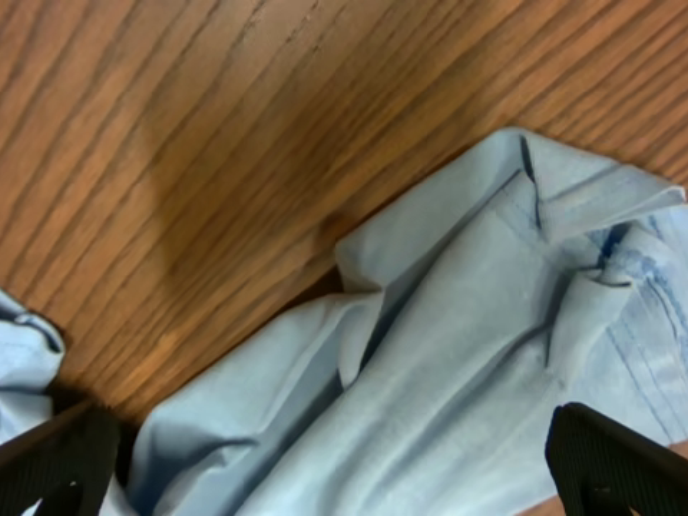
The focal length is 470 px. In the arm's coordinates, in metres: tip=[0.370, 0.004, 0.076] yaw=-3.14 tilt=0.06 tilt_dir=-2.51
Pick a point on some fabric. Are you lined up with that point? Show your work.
Fabric: pixel (525, 306)
Spot straight below the gripper: (320, 262)
Error right in the picture ≈ 0.078 m
Error up in the picture ≈ -0.017 m
Picture right, in the arm's axes = (cos(yaw), sin(yaw)) = (cos(-3.14), sin(-3.14)) = (-1.000, -0.002)
Picture up, in the arm's axes = (-sin(yaw), cos(yaw)) = (0.002, -1.000)
Move = error right × picture right + error up × picture up = 0.078 × (-1.000, -0.002) + (-0.017) × (0.002, -1.000) = (-0.078, 0.017) m
Goal = tip + move = (0.370, 0.004) + (-0.078, 0.017) = (0.292, 0.021) m
Distance to move = √((-0.078)² + 0.017²) = 0.080 m
Lined up (within 0.02 m)? 0.080 ≥ 0.02, so no
